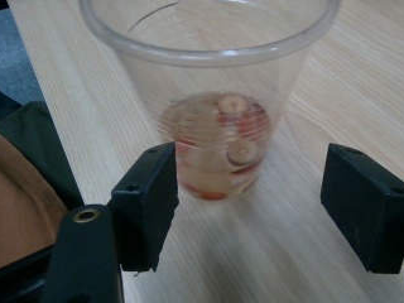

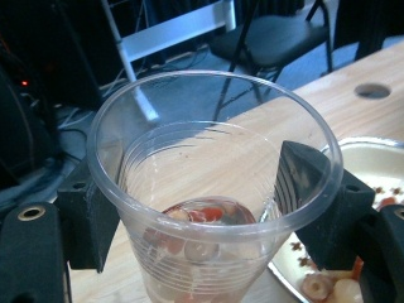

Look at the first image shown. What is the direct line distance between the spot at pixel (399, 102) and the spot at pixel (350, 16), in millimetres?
103 millimeters

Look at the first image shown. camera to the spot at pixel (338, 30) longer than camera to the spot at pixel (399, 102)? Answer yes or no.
Yes

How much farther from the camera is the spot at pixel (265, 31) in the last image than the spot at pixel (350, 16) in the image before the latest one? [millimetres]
946 millimeters

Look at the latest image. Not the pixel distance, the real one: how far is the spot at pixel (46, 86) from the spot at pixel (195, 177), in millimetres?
1851 millimeters

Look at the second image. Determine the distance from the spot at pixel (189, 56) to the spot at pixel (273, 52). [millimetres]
1278 millimeters

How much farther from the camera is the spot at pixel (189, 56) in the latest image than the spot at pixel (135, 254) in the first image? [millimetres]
2103 millimeters

